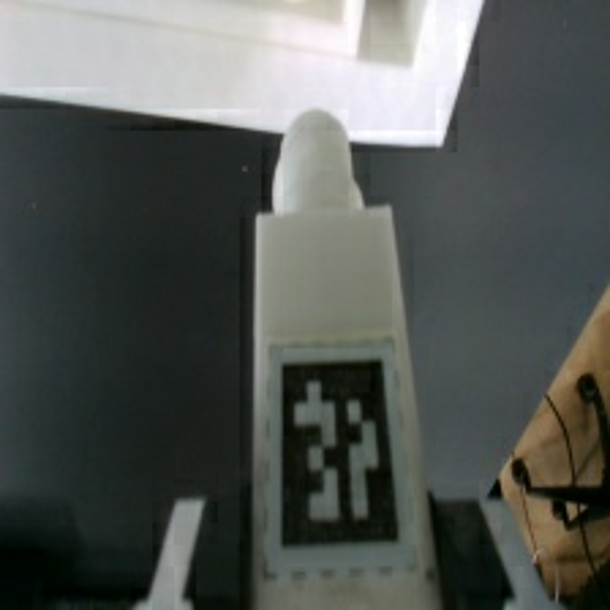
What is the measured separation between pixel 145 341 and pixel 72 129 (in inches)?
3.46

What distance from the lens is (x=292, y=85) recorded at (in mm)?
157

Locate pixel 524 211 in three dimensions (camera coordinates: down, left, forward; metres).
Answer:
(-0.027, -0.116, 0.233)

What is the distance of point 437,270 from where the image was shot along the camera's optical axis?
0.249 m

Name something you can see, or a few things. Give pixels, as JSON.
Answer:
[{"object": "held leg", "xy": [330, 355]}, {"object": "black-and-white blocky tag", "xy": [333, 437]}]

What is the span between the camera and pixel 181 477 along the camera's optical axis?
33.0 centimetres

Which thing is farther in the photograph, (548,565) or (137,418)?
(548,565)

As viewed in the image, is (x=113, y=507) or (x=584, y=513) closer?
(x=113, y=507)

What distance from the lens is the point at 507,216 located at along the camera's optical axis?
23.4 cm

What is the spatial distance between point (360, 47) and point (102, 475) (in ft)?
0.885

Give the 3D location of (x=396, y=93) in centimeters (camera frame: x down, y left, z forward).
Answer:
(-4.4, -3.3, 16.2)

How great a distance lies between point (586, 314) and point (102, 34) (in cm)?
28.4

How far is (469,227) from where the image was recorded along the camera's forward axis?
235mm

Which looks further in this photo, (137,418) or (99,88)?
(137,418)

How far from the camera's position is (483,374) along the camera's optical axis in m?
0.296

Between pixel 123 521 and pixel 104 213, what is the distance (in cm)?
19.3

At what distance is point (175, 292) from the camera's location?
9.57 inches

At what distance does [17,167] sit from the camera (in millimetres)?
200
